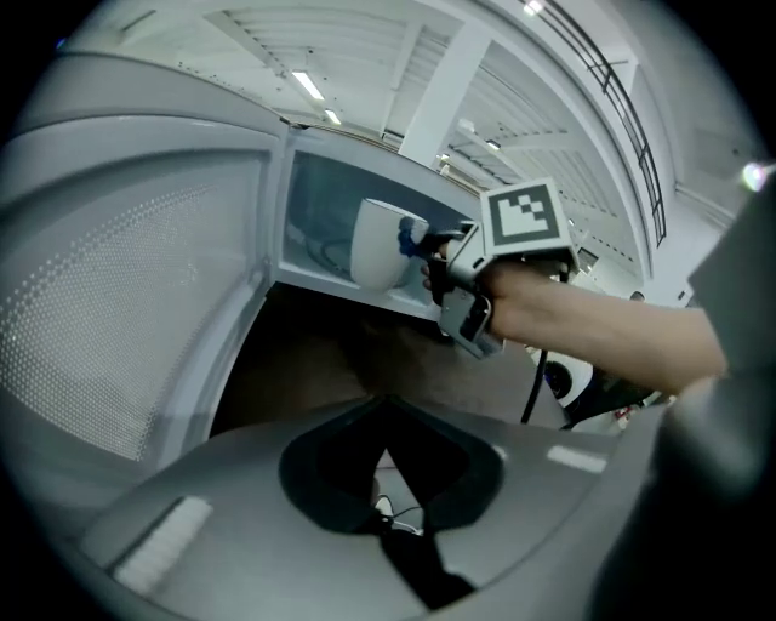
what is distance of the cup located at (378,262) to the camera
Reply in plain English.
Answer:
Relative to the camera, the cup located at (378,262) sits at a depth of 209mm.
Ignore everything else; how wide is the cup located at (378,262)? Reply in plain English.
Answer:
A grasp on the cup located at (378,262) requires a jaw opening of about 70mm.
